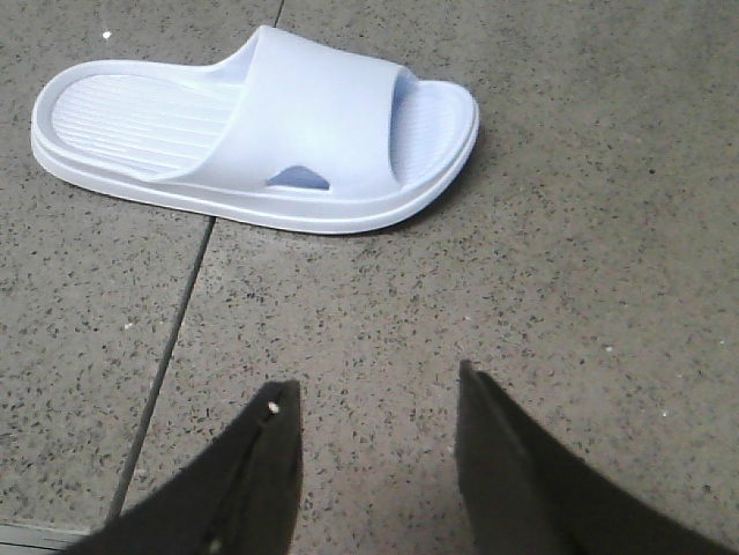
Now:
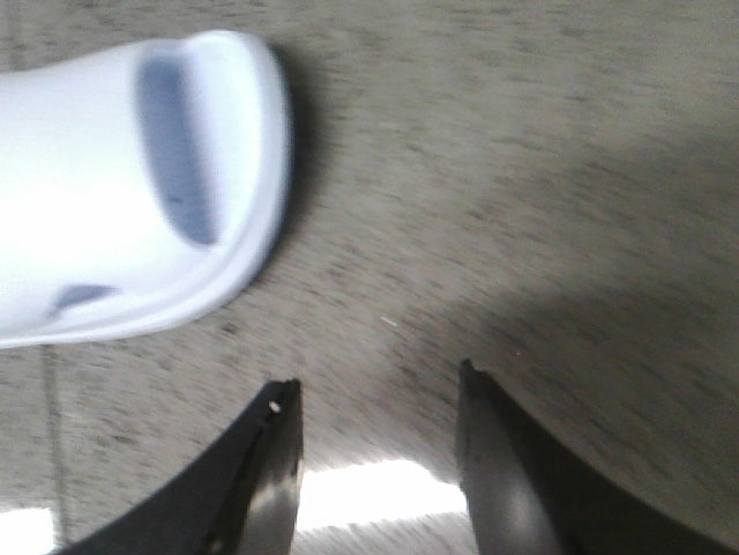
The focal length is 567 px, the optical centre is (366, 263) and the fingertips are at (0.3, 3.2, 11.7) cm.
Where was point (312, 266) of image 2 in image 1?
[445, 234]
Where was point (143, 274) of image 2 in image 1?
[351, 179]
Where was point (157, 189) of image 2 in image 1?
[388, 136]
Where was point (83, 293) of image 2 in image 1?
[301, 176]
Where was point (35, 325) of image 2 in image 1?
[245, 185]
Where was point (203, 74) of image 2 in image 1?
[424, 101]
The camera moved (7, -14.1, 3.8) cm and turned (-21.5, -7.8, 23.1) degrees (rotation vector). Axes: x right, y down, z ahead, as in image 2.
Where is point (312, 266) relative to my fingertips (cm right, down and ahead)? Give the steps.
Match in image 1: (445, 234)
Lens distortion: small
With the camera's turn undone = (445, 234) rotated by (21.5, 7.8, -23.1) degrees = (470, -44)
Disparity in y = -44 - 266 = -310 px
Pixels from centre = -44 - 263 = -307 px
Depth = (focal length * move down - pixels from centre * move ahead) / disparity = (567 * (-14.1) - (-307) * 3.8) / (-310) = (-7994.7 - (-1166.6)) / (-310) = -6828.1 / (-310) = 22.0 cm
Right of the camera = (x - centre x) * depth / focal length = (312 - 366) * 22.0 / 567 = -2.1 cm
Down from the camera = (y - centre y) * depth / focal length = (266 - 263) * 22.0 / 567 = 0.1 cm
Offset = (right, down, depth) - fingertips = (-2.1, 0.1, 22.0) - (0.3, 3.2, 11.7) = (-2.4, -3.1, 10.3) cm
Between the fingers? no
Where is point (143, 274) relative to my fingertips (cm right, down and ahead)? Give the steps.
Match in image 1: (351, 179)
Lens distortion: small
With the camera's turn undone = (351, 179) rotated by (21.5, 7.8, -23.1) degrees = (347, -59)
Disparity in y = -59 - 274 = -333 px
Pixels from centre = -59 - 263 = -322 px
Depth = (focal length * move down - pixels from centre * move ahead) / disparity = (567 * (-14.1) - (-322) * 3.8) / (-333) = (-7994.7 - (-1223.6)) / (-333) = -6771.1 / (-333) = 20.3 cm
Right of the camera = (x - centre x) * depth / focal length = (143 - 366) * 20.3 / 567 = -8.0 cm
Down from the camera = (y - centre y) * depth / focal length = (274 - 263) * 20.3 / 567 = 0.4 cm
Offset = (right, down, depth) - fingertips = (-8.0, 0.4, 20.3) - (0.3, 3.2, 11.7) = (-8.3, -2.8, 8.6) cm
Between the fingers? no
